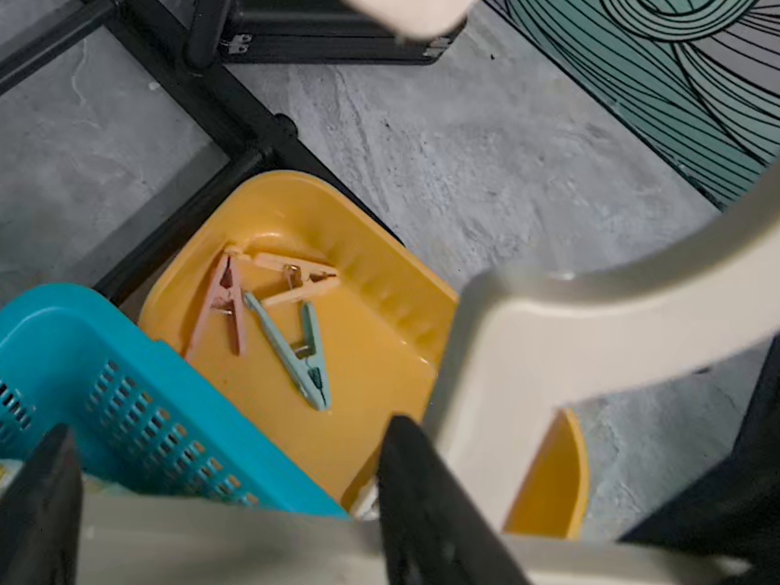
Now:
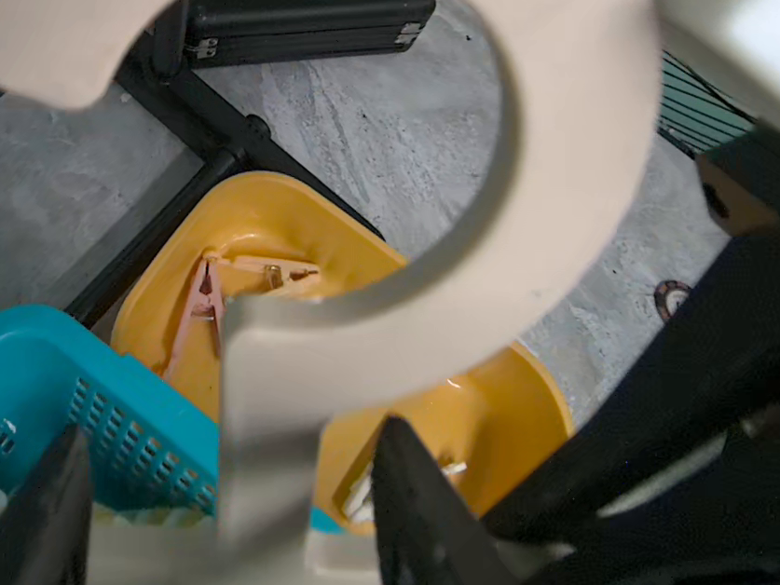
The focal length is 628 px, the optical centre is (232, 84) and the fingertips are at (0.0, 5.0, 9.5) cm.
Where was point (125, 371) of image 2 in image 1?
[157, 356]
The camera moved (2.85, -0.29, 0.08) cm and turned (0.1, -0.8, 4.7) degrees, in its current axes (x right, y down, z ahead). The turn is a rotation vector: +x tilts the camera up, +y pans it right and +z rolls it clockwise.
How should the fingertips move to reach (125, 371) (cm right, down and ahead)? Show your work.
In image 1: (157, 356)
Lens distortion: small
Corrected for the turn = (157, 356) rotated by (-0.1, 0.8, -4.7) degrees = (188, 362)
Parallax in x = 188 − 125 = 63 px
Pixels from centre = 188 − 232 = -44 px
Depth = (focal length × move right − pixels from centre × move ahead) ÷ parallax = (628 × 2.85 − (-44) × 0.08) ÷ 63 = (1789.8 − (-3.52)) ÷ 63 = 1793.32 ÷ 63 = 28.5 cm
Right of the camera ≈ -4.9 cm
Down from the camera ≈ 12.2 cm
Offset = (right, down, depth) − fingertips = (-4.9, 12.2, 28.5) − (0.0, 5.0, 9.5) = (-4.9, 7.2, 19.0) cm
Between the fingers? no
